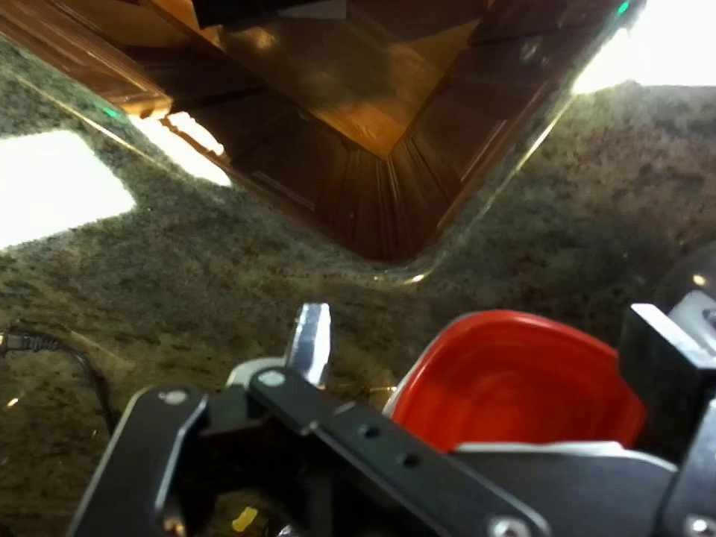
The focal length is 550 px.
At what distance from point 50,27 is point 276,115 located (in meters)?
0.45

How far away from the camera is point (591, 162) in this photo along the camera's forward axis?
0.39m

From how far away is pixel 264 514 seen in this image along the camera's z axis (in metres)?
0.51

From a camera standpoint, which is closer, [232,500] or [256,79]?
[232,500]

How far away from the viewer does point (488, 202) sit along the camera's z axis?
407mm

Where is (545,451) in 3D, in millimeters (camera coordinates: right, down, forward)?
(33, 32, 96)

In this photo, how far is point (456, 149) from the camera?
653 millimetres

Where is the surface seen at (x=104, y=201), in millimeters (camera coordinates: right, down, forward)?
(-189, -50, 412)

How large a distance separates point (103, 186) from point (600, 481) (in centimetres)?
40.5

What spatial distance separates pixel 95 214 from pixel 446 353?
280mm

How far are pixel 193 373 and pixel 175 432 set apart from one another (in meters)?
0.39

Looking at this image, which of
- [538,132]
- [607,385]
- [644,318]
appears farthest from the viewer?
[538,132]

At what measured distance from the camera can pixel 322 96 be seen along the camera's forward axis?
1244 millimetres

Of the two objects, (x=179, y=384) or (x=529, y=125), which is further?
(x=179, y=384)

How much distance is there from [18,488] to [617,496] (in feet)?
1.90

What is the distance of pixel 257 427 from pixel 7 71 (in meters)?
0.39

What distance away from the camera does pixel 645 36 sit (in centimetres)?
36.9

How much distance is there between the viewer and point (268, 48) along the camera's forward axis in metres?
1.21

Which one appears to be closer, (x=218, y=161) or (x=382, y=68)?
(x=218, y=161)

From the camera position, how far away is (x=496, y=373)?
354mm

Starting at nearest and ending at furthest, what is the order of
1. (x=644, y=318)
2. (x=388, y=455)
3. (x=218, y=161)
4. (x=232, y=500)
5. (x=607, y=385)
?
1. (x=388, y=455)
2. (x=644, y=318)
3. (x=607, y=385)
4. (x=218, y=161)
5. (x=232, y=500)

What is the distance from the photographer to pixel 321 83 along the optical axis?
1.24 metres

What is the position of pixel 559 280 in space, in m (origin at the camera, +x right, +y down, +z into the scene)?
(0.158, 0.009, 0.426)
